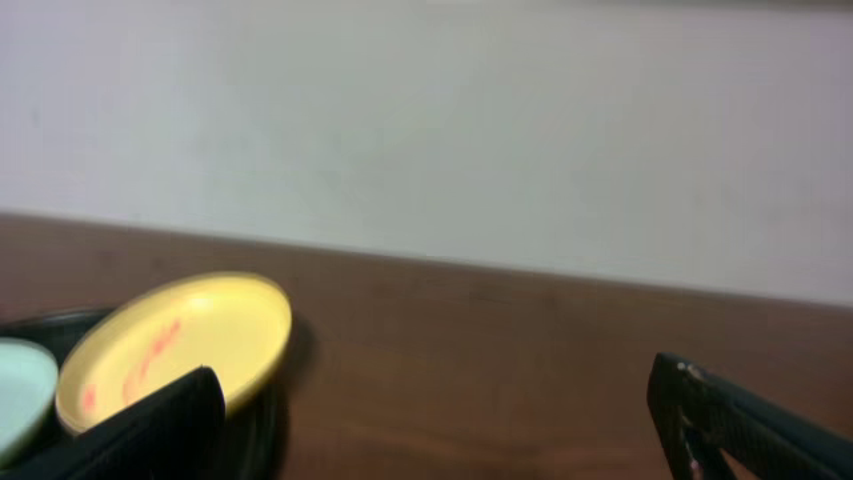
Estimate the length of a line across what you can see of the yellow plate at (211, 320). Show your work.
Actual span: about 18.1 cm
Edges: (64, 364), (288, 334)
Span in the image = sqrt((288 - 64)^2 + (364 - 334)^2) = 226 px
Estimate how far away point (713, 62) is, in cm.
51.1
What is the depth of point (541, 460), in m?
0.329
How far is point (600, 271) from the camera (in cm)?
62.7
